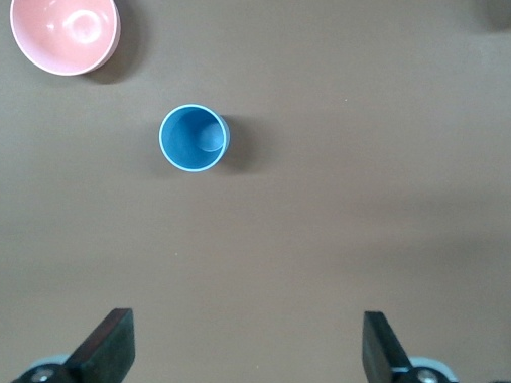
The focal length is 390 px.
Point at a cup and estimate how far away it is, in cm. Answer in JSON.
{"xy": [193, 132], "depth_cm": 55.0}
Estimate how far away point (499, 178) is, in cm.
56.2
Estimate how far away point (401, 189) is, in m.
0.567
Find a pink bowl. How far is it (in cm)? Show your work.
Location: (66, 25)
Endpoints: (15, 35), (113, 2)
Apparent size = √((113 − 15)² + (35 − 2)²) = 103 px
Real size ≈ 12.9 cm
Distance from the camera = focal length × real size / apparent size = 390 × 12.9 / 103 = 48.8 cm
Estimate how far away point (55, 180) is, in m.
0.575
